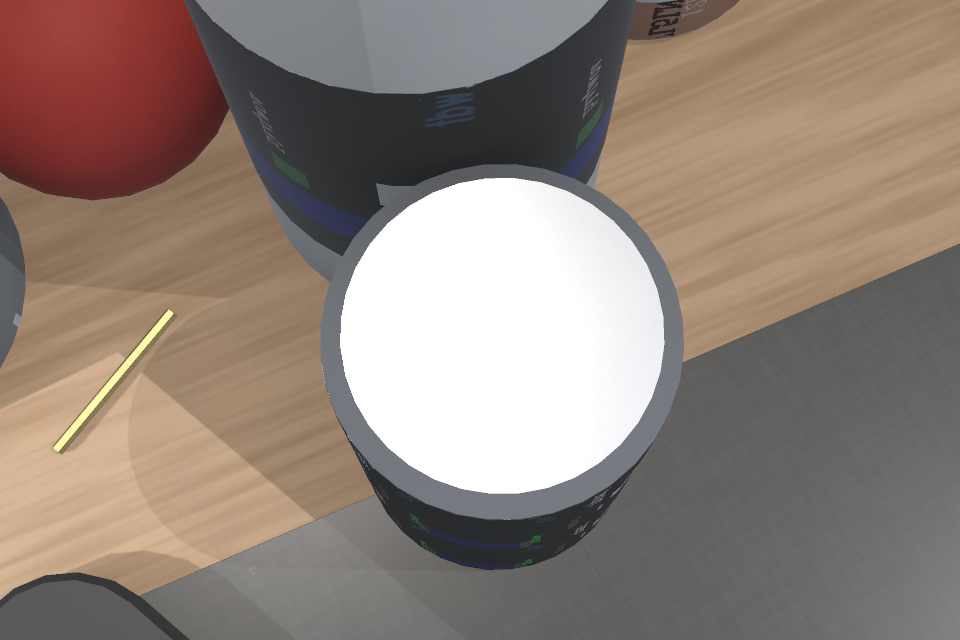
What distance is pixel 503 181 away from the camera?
295 millimetres

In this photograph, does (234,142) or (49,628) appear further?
(234,142)

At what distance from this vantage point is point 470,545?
33.9 cm

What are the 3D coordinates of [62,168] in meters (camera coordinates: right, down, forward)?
(-0.097, -0.035, 0.376)

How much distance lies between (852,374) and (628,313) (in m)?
0.141

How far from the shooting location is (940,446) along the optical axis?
408 millimetres

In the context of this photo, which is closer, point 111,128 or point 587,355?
point 587,355

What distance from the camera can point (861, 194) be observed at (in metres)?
0.423

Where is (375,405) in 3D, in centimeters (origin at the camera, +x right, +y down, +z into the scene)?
(-1.8, 1.5, 28.6)

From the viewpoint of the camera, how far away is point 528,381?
0.287 meters

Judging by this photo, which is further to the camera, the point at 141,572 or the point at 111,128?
the point at 141,572

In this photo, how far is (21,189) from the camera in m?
0.423

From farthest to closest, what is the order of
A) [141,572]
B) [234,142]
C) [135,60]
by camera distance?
1. [234,142]
2. [141,572]
3. [135,60]

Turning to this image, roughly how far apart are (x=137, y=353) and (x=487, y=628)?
11.2cm

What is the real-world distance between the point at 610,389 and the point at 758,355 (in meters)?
0.136

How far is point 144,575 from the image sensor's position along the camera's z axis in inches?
15.75

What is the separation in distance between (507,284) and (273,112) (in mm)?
53

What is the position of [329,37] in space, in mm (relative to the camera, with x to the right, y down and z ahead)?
(-23, -43, 245)

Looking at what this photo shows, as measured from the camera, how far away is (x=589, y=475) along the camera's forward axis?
284mm

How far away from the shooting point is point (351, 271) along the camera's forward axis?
0.958ft

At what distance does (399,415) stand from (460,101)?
5.7 cm

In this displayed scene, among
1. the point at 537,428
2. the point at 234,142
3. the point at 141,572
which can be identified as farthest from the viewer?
the point at 234,142

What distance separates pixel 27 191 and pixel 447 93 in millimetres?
193
